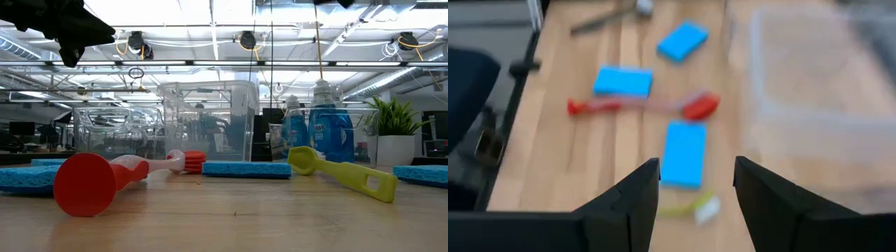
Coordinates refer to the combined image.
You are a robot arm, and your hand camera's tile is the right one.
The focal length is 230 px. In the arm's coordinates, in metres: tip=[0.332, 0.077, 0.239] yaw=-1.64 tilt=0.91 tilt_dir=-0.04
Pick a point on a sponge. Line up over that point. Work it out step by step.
Sponge: at (683, 152)
Where the gripper would land: (686, 230)
Error right in the image ~ -0.002 m
Error up in the image ~ 0.111 m
Image right, in the arm's axes = (cos(yaw), sin(yaw)) = (cos(-1.64), sin(-1.64)) = (-0.069, -0.998)
Image up, in the arm's axes = (-sin(yaw), cos(yaw)) = (0.998, -0.069)
Move = error right * image right + error up * image up = -0.002 * (-0.069, -0.998) + 0.111 * (0.998, -0.069) = (0.111, -0.006) m
New position = tip + move = (0.332, 0.077) + (0.111, -0.006) = (0.443, 0.071) m
Length of the move = sqrt(0.111**2 + (-0.006)**2) = 0.111 m
Already lined up (within 0.02 m)? 0.111 >= 0.02, so no
